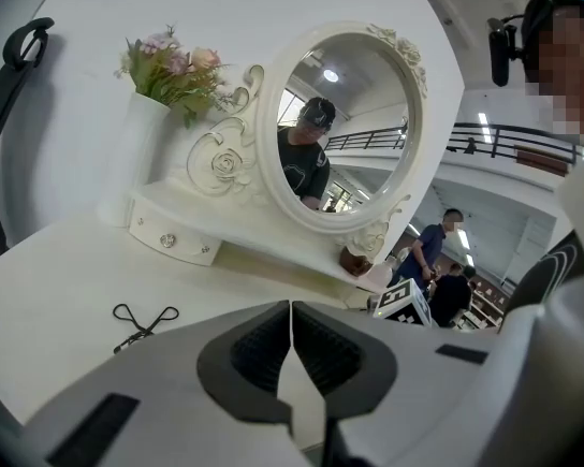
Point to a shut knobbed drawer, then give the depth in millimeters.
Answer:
(166,241), 237 millimeters

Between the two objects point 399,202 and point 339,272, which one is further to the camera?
point 399,202

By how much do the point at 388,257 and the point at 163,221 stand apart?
62.8 centimetres

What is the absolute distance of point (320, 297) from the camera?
1.414 ft

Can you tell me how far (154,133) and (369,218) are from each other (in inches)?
22.78

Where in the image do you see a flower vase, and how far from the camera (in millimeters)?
(156,104), 164 millimeters

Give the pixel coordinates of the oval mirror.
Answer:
(346, 120)

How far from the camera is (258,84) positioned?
25.9cm

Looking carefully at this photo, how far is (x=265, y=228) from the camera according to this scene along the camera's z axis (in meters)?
0.412

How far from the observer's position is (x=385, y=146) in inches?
124.50

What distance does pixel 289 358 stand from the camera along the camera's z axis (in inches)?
8.69

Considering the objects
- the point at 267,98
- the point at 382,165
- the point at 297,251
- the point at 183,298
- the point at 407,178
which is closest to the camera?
the point at 183,298

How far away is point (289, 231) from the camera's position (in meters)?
0.438

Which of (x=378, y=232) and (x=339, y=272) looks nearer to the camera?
(x=339, y=272)

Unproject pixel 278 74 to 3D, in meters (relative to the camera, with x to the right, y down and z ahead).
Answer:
(-0.028, -0.342, 0.256)

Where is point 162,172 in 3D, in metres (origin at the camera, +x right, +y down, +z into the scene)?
(-0.291, -0.133, 0.289)

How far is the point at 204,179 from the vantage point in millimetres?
320

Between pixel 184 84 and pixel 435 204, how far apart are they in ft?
14.523

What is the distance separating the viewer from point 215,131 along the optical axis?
287 mm

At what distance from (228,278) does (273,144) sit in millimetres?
301
